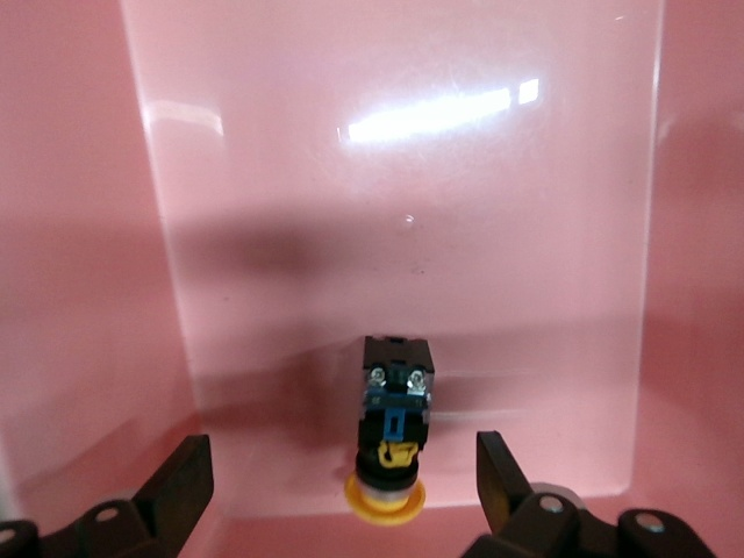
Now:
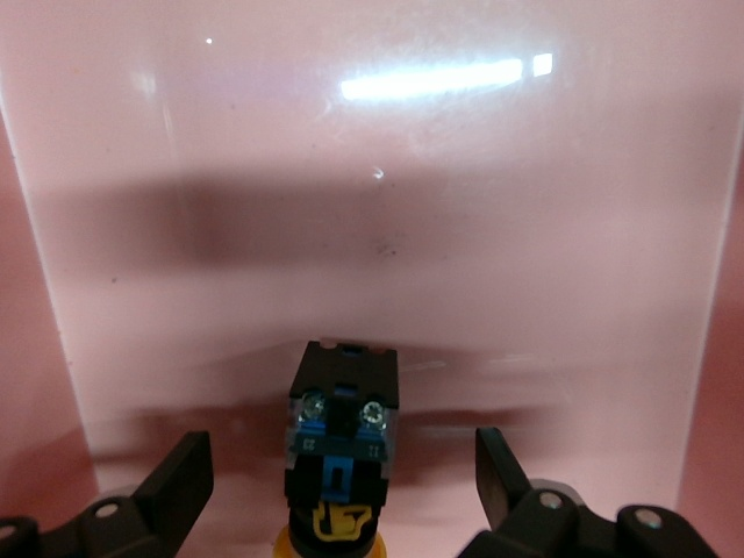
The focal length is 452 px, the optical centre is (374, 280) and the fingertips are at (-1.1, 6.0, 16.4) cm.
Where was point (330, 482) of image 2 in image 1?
[389, 427]
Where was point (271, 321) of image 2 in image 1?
[338, 323]
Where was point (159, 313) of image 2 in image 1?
[258, 320]
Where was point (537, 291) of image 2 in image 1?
[523, 295]
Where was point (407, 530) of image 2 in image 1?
[438, 476]
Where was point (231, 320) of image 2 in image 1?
[309, 323]
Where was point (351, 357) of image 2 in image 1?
[397, 345]
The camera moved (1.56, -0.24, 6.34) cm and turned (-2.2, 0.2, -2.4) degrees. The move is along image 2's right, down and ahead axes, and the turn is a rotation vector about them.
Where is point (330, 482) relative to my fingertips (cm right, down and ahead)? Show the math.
Match in image 1: (389, 427)
Lens distortion: small
With the camera's turn undone = (389, 427) rotated by (2.2, -0.2, 2.4) degrees = (382, 408)
Shift in y = 408 - 482 = -74 px
Pixels from centre = 408 - 280 = 128 px
Depth = (focal length * move down - pixels from centre * move ahead) / shift = (452 * (-0.24) - 128 * 6.34) / (-74) = (-108.48 - 811.52) / (-74) = -920 / (-74) = 12.4 cm
Right of the camera = (x - centre x) * depth / focal length = (330 - 374) * 12.4 / 452 = -1.2 cm
Down from the camera = (y - centre y) * depth / focal length = (482 - 280) * 12.4 / 452 = 5.5 cm
From the fingertips = (right, down, depth) - fingertips = (-1.2, 5.5, 12.4) - (-1.1, 6.0, 16.4) = (-0.1, -0.5, -4.0) cm
Would closing now pinch that exact spot? maybe
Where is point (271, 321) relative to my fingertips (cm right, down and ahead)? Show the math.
Match in image 1: (338, 323)
Lens distortion: small
With the camera's turn undone = (338, 323) rotated by (2.2, -0.2, 2.4) degrees = (335, 304)
Shift in x = 335 - 271 = 64 px
Pixels from centre = 335 - 374 = -39 px
Depth = (focal length * move right - pixels from centre * move ahead) / shift = (452 * 1.56 - (-39) * 6.34) / 64 = (705.12 - (-247.26)) / 64 = 952.38 / 64 = 14.9 cm
Right of the camera = (x - centre x) * depth / focal length = (271 - 374) * 14.9 / 452 = -3.4 cm
Down from the camera = (y - centre y) * depth / focal length = (321 - 280) * 14.9 / 452 = 1.4 cm
From the fingertips = (right, down, depth) - fingertips = (-3.4, 1.4, 14.9) - (-1.1, 6.0, 16.4) = (-2.3, -4.6, -1.5) cm
Would closing now pinch that exact spot? no
